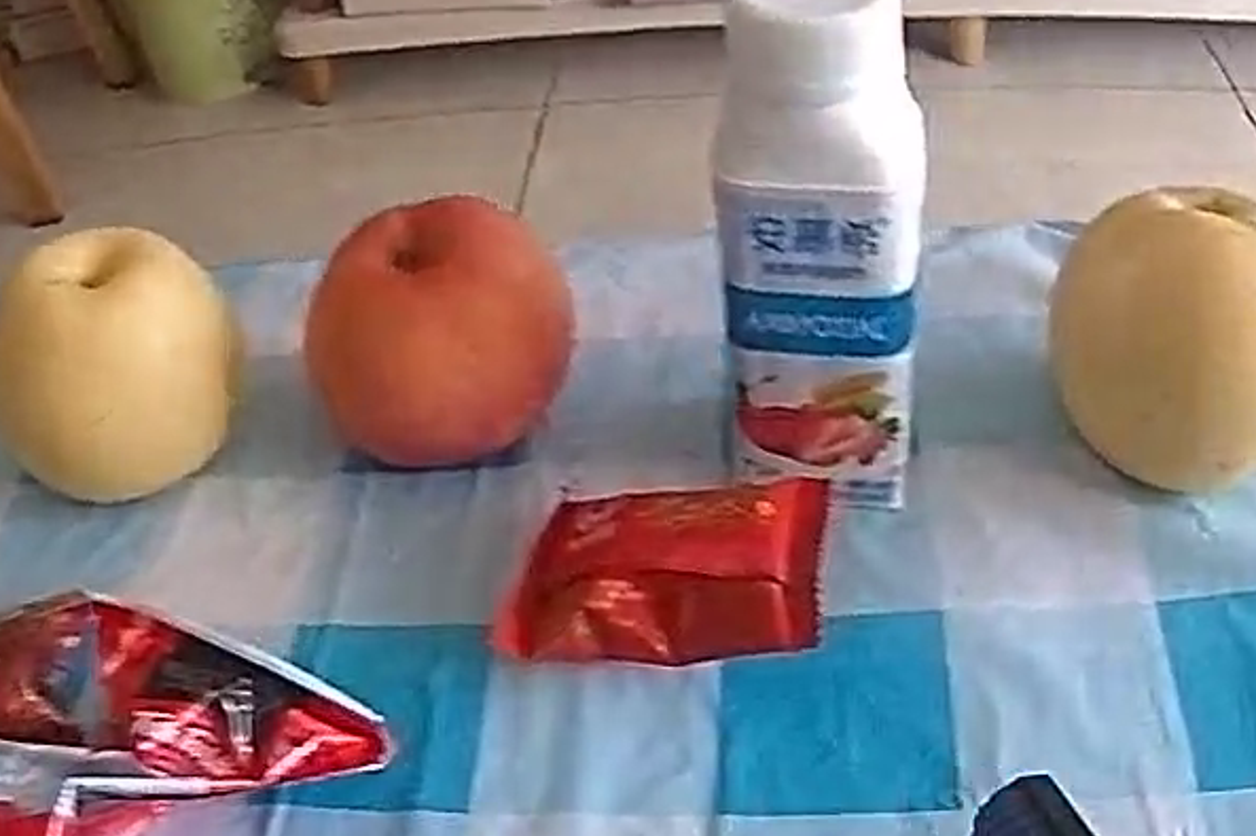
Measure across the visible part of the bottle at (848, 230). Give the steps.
Real span ≈ 4.7 cm
Opposite edges: (715, 222), (922, 235)
Span in the image = √((922 − 715)² + (235 − 222)²) = 207 px
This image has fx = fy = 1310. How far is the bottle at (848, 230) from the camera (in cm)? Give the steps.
Depth = focal length × real span ÷ span in the image = 1310 × 4.7 ÷ 207 = 29.7 cm
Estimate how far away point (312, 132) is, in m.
1.501
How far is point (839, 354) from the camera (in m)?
0.302
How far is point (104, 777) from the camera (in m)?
0.264
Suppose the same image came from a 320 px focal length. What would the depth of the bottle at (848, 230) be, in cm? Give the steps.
Depth = focal length × real span ÷ span in the image = 320 × 4.7 ÷ 207 = 7.3 cm
